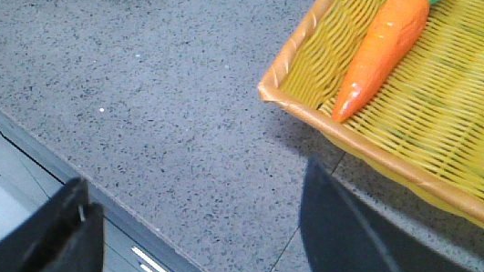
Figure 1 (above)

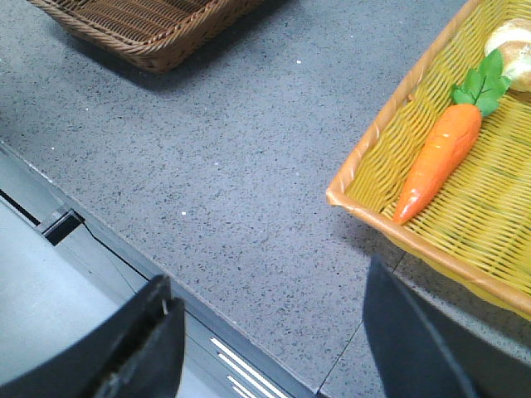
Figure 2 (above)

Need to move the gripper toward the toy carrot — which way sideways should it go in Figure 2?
right
